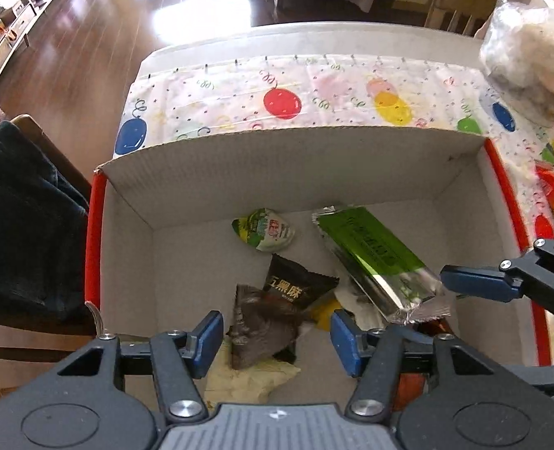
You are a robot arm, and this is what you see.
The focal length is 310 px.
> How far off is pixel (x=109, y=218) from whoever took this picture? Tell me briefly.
Roughly 17.8 centimetres.
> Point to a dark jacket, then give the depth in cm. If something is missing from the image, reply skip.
(x=12, y=225), 32.6 centimetres
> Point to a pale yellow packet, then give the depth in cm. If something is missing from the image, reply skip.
(x=248, y=379), 18.3 centimetres
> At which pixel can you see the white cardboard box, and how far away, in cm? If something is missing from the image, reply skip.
(x=289, y=159), 20.5 centimetres
